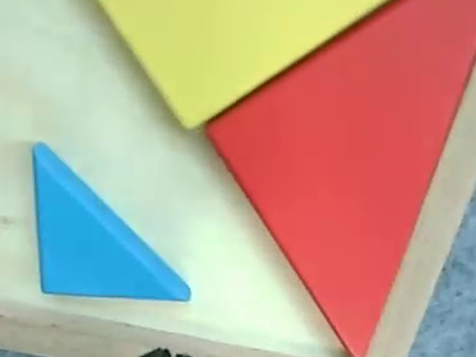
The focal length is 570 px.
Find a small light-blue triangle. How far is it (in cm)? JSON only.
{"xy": [91, 255], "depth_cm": 13.5}
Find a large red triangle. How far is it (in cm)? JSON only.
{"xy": [332, 149], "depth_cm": 12.1}
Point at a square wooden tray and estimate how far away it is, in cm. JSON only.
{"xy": [9, 36], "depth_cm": 12.0}
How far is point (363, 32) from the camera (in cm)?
11.2
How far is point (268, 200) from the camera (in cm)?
12.5
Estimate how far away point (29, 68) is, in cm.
12.3
